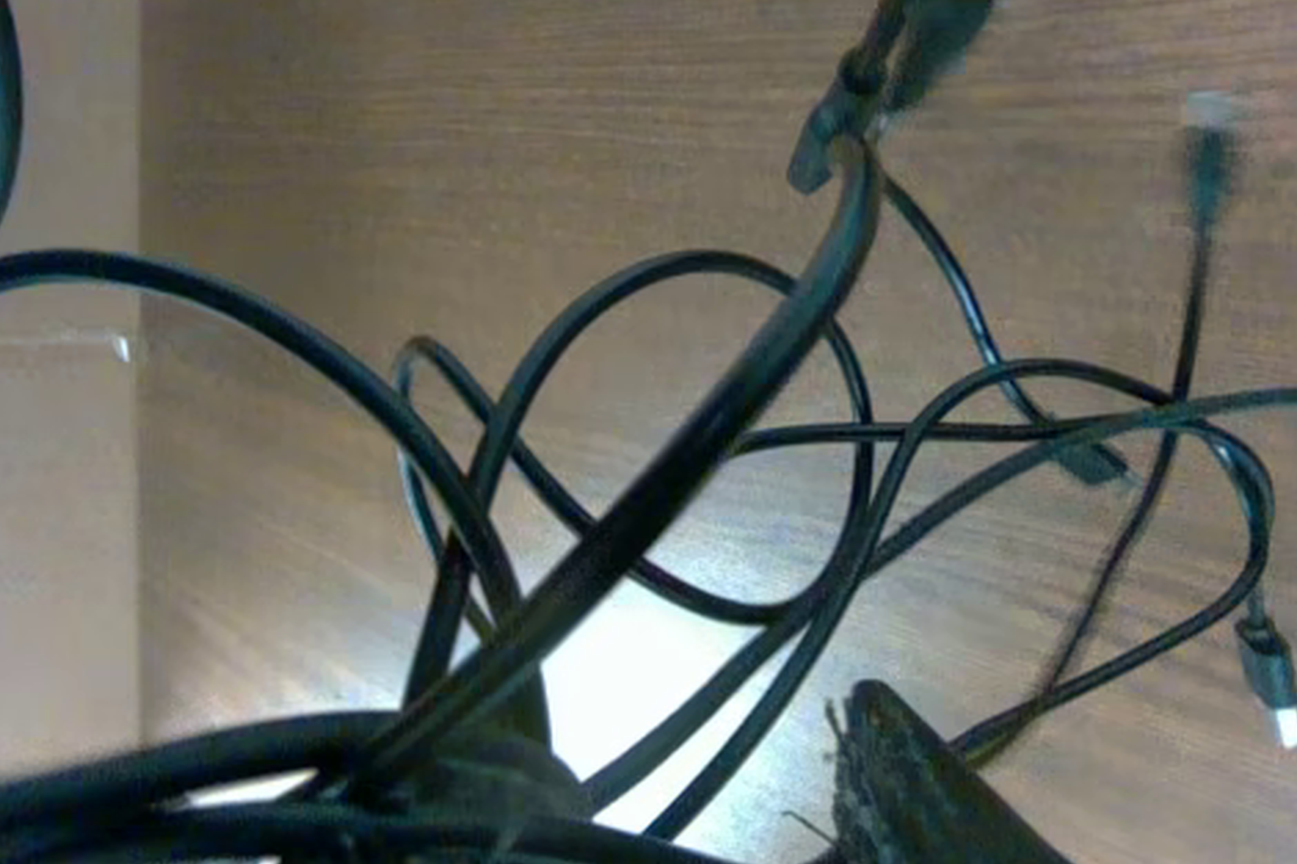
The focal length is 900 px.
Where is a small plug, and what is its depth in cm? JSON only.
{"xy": [1268, 666], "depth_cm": 27.2}
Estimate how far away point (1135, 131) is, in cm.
28.6
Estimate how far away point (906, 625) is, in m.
0.345
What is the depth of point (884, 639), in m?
0.351
